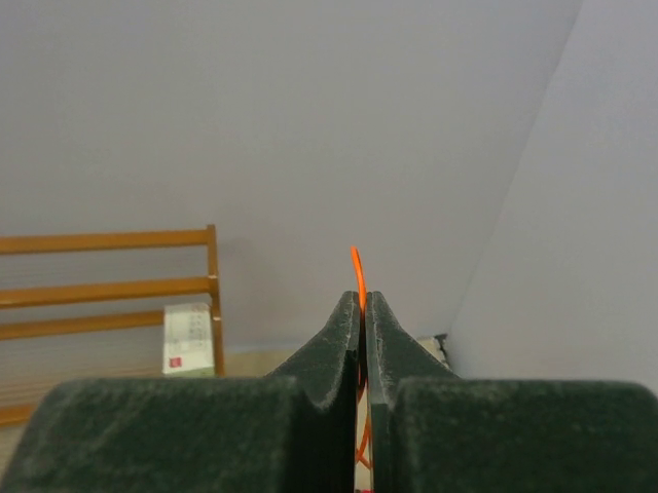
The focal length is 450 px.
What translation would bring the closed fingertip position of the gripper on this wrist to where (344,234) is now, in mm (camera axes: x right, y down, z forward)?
(14, -35, 520)

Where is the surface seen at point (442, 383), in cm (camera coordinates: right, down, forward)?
(0.9, 1.0, 3.3)

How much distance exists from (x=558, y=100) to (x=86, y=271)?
65.1cm

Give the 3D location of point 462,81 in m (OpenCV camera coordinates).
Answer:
(0.165, -0.205, 0.543)

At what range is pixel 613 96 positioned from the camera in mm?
469

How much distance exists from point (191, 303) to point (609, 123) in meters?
0.556

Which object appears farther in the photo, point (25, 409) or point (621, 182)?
point (25, 409)

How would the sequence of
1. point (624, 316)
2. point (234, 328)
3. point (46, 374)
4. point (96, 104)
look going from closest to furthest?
point (624, 316) < point (96, 104) < point (46, 374) < point (234, 328)

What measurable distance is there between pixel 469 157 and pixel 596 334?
0.283 meters

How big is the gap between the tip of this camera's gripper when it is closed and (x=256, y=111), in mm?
428

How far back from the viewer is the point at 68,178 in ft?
1.804

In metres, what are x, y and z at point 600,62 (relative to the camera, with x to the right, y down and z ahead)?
(0.310, -0.211, 0.484)

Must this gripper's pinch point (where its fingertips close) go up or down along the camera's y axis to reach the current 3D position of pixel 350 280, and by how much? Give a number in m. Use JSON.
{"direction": "down", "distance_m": 0.039}

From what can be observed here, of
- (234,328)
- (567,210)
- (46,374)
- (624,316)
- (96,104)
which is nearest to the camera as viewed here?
(624,316)

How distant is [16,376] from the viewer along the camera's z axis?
614 millimetres

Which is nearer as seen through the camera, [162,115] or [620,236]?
[620,236]

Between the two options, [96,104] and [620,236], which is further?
[96,104]

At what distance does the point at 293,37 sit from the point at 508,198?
39.2 centimetres

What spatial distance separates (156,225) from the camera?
0.608 metres

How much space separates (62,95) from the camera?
0.490 m

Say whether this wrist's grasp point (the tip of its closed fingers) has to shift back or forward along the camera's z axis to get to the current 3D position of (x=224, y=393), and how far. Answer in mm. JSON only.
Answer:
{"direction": "back", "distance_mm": 115}

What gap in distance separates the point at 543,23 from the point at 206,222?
0.491 meters

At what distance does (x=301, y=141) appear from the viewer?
1.840 feet

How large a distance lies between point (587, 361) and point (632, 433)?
561mm

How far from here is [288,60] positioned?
0.497 m

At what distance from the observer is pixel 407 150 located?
593 mm

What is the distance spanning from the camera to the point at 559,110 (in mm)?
552
